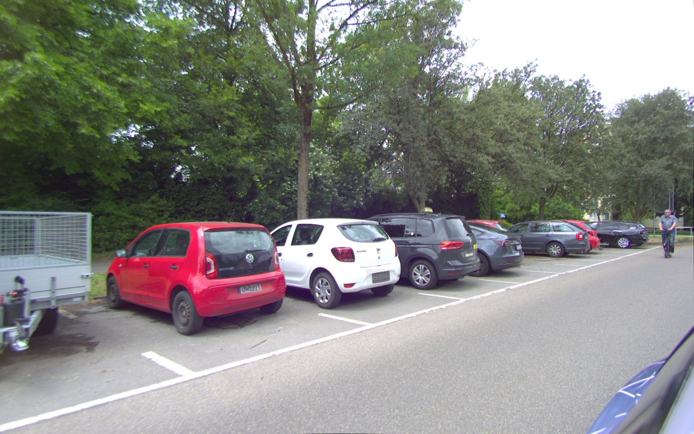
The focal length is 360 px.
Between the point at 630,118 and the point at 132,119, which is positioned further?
the point at 630,118

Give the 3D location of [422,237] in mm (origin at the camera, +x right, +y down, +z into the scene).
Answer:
(1758, 520, 7859)

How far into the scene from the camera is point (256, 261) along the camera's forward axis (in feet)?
17.1

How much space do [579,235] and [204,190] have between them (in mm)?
15134

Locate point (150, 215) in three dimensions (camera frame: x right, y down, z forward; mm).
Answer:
(-7069, 89, 13187)

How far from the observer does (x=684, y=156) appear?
22016 mm

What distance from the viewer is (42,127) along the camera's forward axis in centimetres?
939

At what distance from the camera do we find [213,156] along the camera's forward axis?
14.1 m

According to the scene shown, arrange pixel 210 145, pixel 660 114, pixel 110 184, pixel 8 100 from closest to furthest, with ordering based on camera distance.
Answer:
pixel 8 100
pixel 110 184
pixel 210 145
pixel 660 114

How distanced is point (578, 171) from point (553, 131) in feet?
10.9

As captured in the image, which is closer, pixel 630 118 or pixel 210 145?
pixel 210 145

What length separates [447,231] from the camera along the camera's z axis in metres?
7.60

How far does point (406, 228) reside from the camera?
8224 mm

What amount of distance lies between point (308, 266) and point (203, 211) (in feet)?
32.6

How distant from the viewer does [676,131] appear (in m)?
22.4

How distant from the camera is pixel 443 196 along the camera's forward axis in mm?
24184

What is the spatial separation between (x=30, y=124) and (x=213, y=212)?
22.9 feet

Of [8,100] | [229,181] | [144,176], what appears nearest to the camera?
[8,100]

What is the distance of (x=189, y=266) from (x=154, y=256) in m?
1.08

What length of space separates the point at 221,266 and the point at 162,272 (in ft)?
3.37

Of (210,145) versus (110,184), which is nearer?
(110,184)

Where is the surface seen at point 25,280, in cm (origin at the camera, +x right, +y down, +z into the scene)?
(-339, 70, 384)

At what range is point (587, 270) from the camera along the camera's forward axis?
10.2 metres
